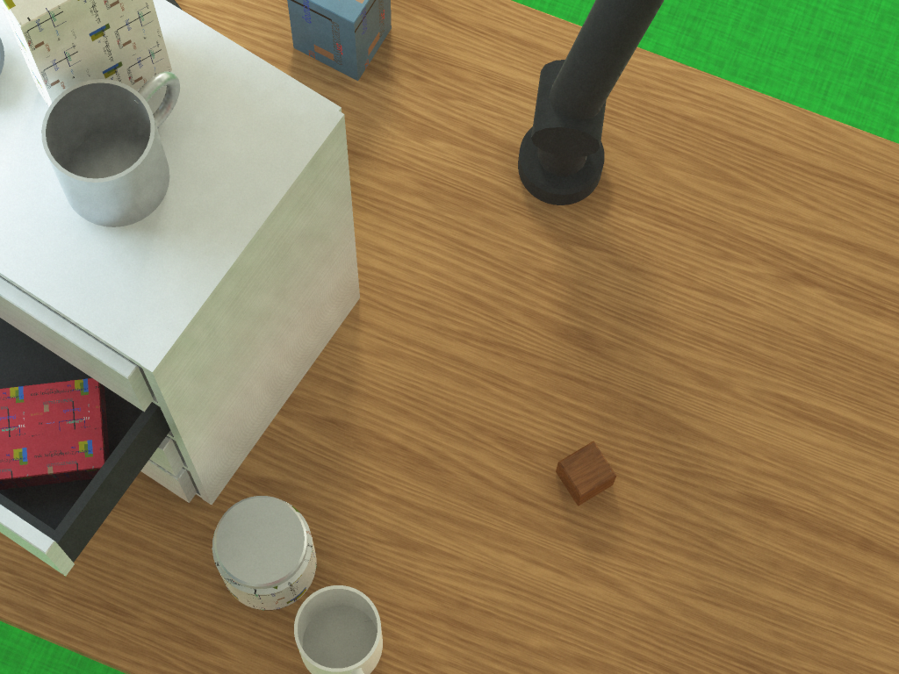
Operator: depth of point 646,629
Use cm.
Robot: 173 centimeters.
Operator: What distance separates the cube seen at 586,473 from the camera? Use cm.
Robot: 174 centimeters.
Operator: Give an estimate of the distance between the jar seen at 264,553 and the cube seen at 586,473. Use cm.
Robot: 31 centimeters.
